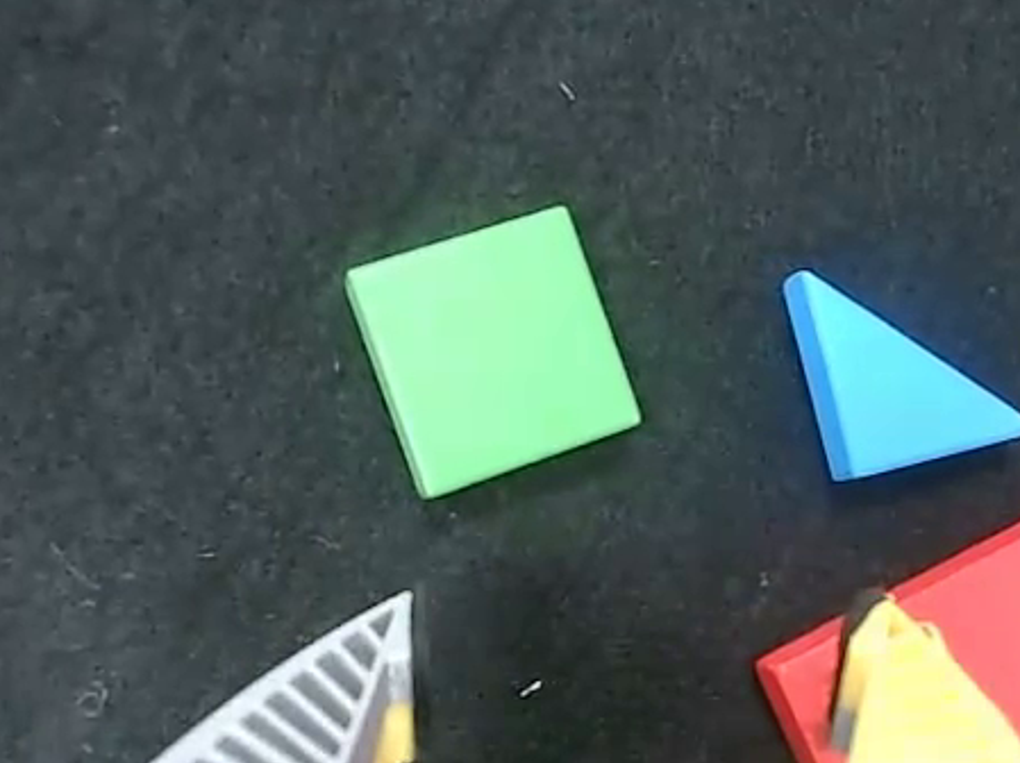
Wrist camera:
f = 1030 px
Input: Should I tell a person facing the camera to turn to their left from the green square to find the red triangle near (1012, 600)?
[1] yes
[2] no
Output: [1] yes
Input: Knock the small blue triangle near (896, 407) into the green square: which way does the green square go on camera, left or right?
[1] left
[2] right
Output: [1] left
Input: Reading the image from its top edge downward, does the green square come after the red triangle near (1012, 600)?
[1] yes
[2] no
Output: [2] no
